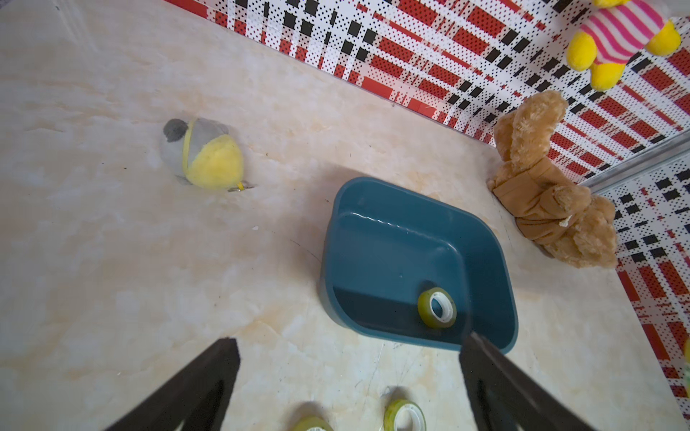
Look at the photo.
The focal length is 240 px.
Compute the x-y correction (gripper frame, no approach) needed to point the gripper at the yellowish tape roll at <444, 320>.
right 12.0 cm, down 16.1 cm
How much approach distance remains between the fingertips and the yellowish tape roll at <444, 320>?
15.1 cm
